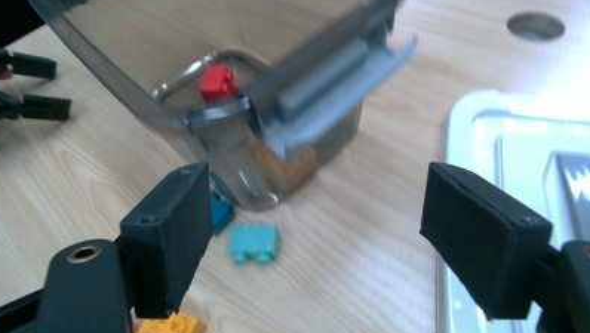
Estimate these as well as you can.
the surface at (187, 101) depth from viewpoint - 32.4 cm.
farther one between the surface at (546, 206) and the surface at (528, 56) - The surface at (528, 56).
depth at the surface at (263, 228) - 22.0 cm.
point-to-point distance the surface at (528, 56)–the surface at (546, 206) - 16.5 cm.
depth at the surface at (237, 241) - 21.7 cm.
the surface at (556, 122) z-depth - 24.7 cm.
real distance the surface at (230, 33) to the surface at (237, 241) - 24.2 cm.
camera range to the surface at (230, 33) - 35.2 cm.
